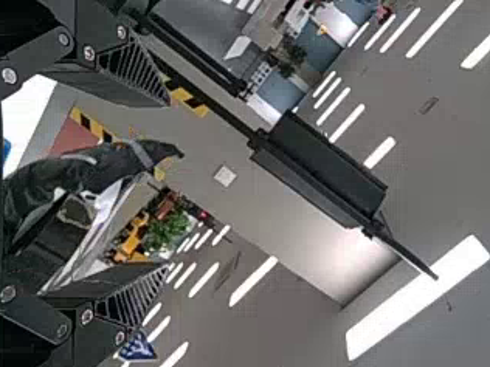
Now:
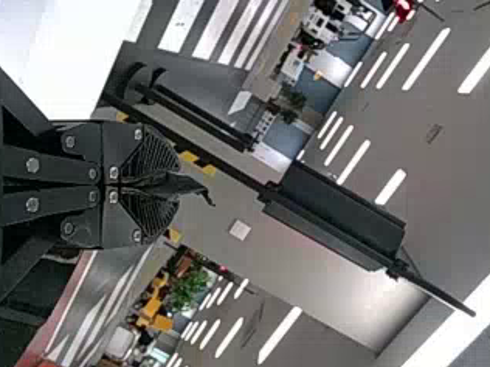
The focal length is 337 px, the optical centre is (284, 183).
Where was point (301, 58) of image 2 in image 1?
[307, 8]
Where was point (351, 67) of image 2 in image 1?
[357, 26]
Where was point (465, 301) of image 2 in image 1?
[432, 266]
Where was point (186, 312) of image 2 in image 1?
[164, 253]
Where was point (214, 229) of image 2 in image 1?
[199, 175]
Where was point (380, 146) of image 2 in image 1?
[374, 112]
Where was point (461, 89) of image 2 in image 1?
[464, 63]
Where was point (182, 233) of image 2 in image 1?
[166, 172]
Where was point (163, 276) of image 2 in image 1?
[143, 216]
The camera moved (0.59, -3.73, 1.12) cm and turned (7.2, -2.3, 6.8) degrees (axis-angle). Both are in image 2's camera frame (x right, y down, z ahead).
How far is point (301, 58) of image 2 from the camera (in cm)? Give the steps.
In image 1: (307, 8)
Lens distortion: small
With the camera's turn undone = (307, 8) rotated by (-7.2, 2.3, -6.8) degrees = (302, 56)
Disparity in y = 56 - 58 = -2 px, too small to triangulate
Depth by eye ≈ 743.3 cm
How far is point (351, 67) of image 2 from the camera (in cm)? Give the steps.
In image 1: (357, 26)
Lens distortion: small
With the camera's turn undone = (357, 26) rotated by (-7.2, 2.3, -6.8) degrees = (351, 66)
Disparity in y = 66 - 67 = -1 px, too small to triangulate
Depth by eye ≈ 902.7 cm
